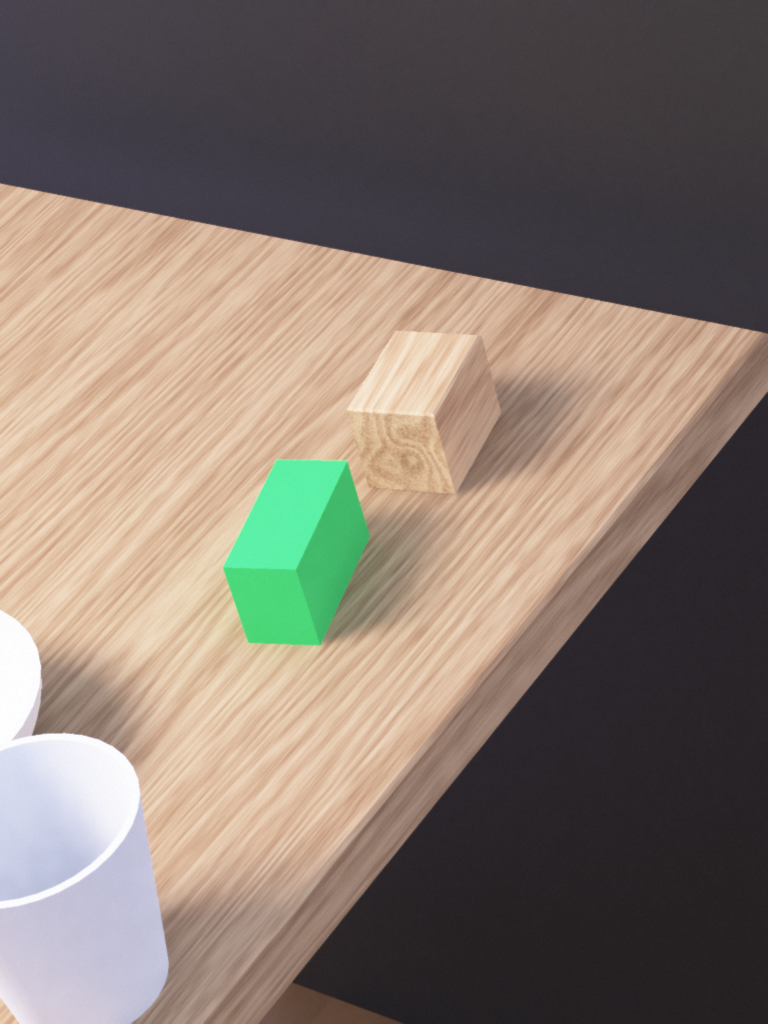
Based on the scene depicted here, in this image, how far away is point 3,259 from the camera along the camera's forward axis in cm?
155.2

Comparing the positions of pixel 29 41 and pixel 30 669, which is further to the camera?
pixel 29 41

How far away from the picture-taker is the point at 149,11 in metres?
1.55

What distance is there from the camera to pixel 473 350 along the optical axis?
1.32 metres

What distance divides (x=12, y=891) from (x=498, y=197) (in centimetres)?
50.0

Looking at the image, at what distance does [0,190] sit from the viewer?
5.273ft

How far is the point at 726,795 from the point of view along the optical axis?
1695mm

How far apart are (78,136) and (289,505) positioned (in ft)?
1.48

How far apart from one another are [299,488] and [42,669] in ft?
0.44

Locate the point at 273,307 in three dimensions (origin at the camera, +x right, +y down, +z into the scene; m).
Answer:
(-0.053, -0.099, 1.461)

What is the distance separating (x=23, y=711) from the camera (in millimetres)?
1199

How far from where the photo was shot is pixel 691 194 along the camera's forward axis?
141.2cm

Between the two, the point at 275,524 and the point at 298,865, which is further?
the point at 275,524

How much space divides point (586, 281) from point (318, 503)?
0.934ft

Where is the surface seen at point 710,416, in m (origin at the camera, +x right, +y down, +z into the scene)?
(0.143, -0.042, 1.328)

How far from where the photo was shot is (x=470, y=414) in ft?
4.33
